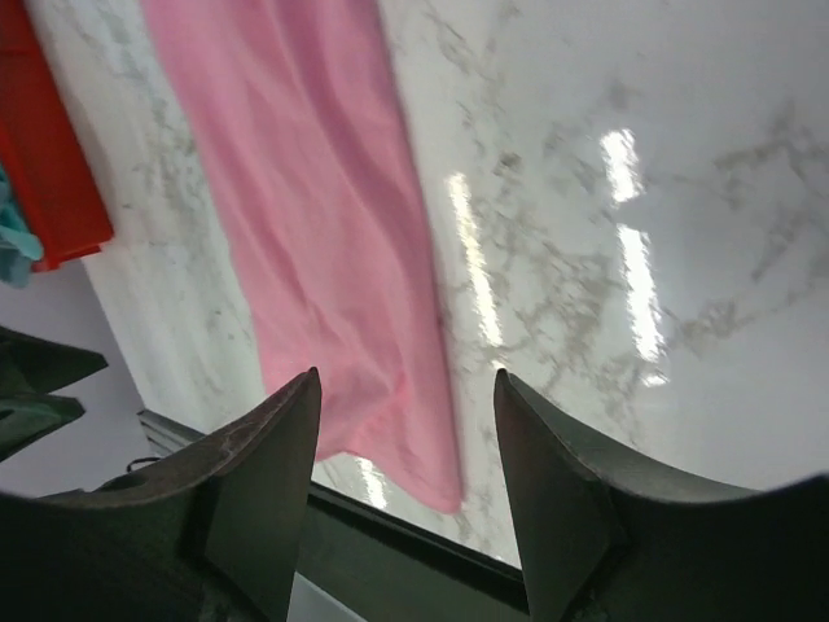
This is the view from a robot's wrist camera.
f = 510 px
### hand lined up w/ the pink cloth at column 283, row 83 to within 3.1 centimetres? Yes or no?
no

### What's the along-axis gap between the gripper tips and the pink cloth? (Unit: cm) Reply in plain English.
Looks like 19.3 centimetres.

